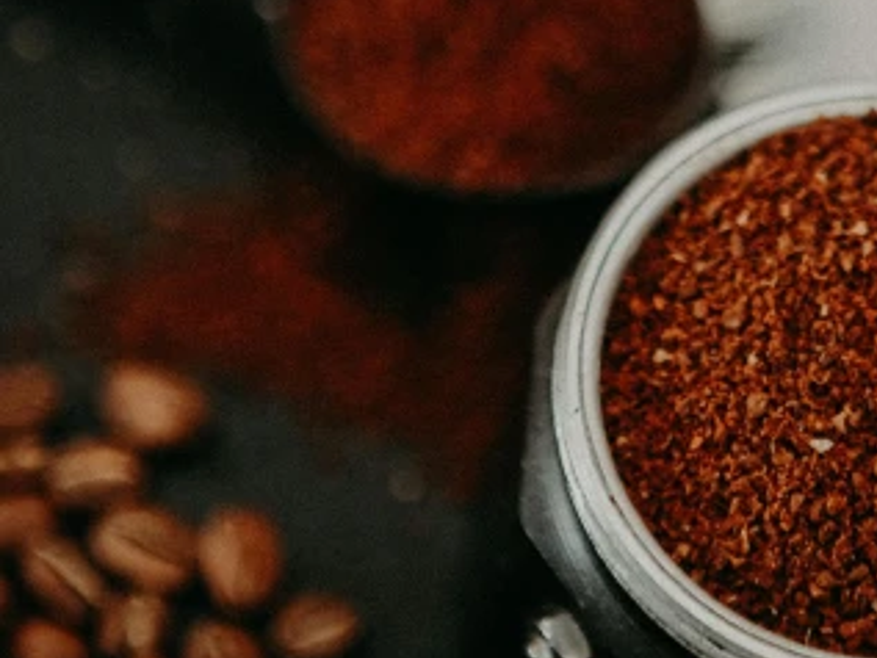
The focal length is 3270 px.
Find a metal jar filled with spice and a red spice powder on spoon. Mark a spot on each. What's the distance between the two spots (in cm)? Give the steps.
Metal jar filled with spice: at (875, 438), depth ≈ 29.7 cm
Red spice powder on spoon: at (493, 26), depth ≈ 37.0 cm
Difference in the image plane ≈ 5.6 cm
Depth difference = 37.0 - 29.7 = 7.3 cm
Distance = sqrt(difference in the image plane^2 + depth difference^2) = sqrt(5.6^2 + 7.3^2) = 9.2 cm
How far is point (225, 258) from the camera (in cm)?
38.3
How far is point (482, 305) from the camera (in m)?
0.376
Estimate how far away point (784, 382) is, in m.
0.299
